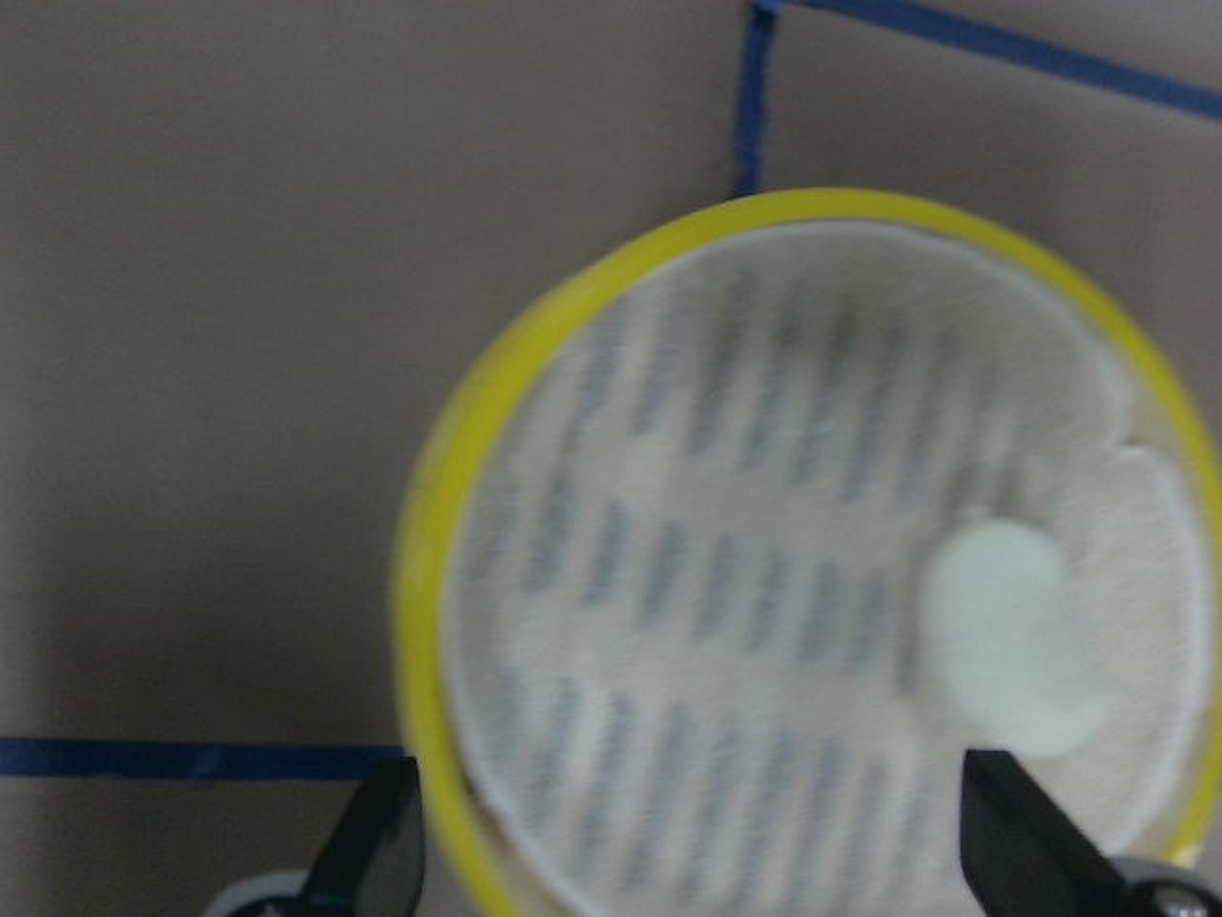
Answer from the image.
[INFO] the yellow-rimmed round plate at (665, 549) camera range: 24.7 cm
